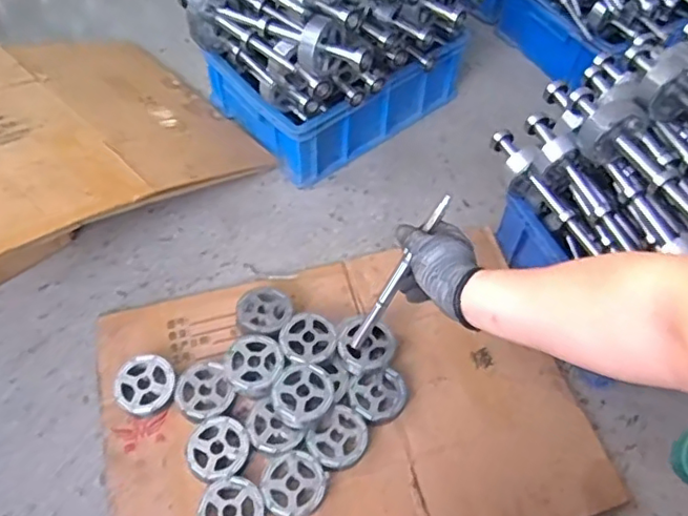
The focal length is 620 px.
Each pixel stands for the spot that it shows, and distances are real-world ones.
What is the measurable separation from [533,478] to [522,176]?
1.310 ft

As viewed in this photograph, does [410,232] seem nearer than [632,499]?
Yes

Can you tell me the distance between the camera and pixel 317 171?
3.505 feet

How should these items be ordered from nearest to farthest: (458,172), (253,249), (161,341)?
(161,341) < (253,249) < (458,172)

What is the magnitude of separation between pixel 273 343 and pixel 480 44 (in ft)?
2.848

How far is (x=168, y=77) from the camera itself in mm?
1185

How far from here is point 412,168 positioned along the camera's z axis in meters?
1.156

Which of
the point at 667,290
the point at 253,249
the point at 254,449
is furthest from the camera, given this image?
the point at 253,249

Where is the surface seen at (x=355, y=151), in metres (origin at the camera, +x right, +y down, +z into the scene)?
(0.022, -0.194, 1.117)

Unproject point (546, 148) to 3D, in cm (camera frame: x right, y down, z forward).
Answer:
(26.7, -14.4, 79.4)

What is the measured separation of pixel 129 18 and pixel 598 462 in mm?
1457

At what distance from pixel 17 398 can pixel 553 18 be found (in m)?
1.120

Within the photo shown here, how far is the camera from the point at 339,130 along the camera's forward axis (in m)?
1.045

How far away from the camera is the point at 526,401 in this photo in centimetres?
82.8

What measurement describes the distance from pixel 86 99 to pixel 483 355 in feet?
2.481

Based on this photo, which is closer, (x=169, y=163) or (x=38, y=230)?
(x=38, y=230)

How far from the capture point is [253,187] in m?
1.092

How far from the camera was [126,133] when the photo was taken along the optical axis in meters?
0.985

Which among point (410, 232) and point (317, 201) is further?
point (317, 201)

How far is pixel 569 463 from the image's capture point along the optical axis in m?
0.801

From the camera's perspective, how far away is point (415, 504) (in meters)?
0.792

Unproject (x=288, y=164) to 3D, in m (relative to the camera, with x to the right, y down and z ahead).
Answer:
(-0.096, -0.164, 1.076)

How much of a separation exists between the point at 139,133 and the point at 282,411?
50.6cm
